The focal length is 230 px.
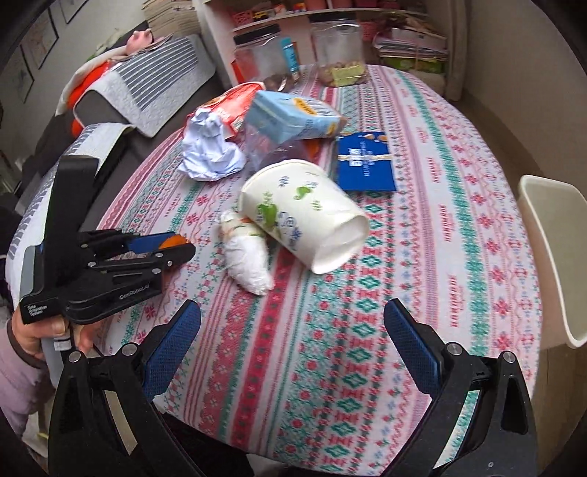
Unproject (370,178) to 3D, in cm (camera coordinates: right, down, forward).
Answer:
(7.0, -5.8, 19.6)

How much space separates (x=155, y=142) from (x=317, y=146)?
0.741 m

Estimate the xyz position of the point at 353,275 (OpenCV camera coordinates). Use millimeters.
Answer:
(45, 27, 169)

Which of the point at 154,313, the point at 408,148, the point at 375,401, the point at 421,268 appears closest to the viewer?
the point at 375,401

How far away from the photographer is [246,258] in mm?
169

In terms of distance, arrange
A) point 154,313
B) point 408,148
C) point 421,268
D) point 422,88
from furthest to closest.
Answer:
point 422,88 → point 408,148 → point 154,313 → point 421,268

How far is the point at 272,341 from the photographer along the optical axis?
6.10 inches

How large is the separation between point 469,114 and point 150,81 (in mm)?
1318

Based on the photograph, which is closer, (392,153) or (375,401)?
(375,401)

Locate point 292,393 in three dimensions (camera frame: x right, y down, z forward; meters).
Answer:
(-0.002, 0.107, 0.132)

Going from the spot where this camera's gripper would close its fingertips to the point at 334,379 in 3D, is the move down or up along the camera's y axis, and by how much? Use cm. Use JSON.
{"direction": "down", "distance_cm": 5.8}

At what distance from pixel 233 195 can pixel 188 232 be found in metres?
0.067

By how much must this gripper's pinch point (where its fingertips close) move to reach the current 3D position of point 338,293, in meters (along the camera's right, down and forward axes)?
(0.031, 0.003, 0.035)

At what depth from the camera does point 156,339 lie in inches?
2.70

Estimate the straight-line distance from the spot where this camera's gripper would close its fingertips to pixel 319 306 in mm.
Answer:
39

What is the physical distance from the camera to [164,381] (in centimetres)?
6.3

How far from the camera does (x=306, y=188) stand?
15.4cm

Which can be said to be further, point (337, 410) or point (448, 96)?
point (448, 96)

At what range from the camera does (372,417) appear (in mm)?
110

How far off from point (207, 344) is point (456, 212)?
25.4cm

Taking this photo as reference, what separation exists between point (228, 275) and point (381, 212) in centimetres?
14.9

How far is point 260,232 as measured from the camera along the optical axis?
0.181 metres

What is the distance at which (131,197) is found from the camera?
32.0 centimetres

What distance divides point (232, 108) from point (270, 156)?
4.06 inches

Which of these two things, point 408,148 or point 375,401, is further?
point 408,148

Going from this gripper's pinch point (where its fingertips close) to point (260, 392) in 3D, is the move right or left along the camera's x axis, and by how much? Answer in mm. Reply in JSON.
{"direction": "left", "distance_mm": 26}

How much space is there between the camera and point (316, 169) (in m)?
0.177
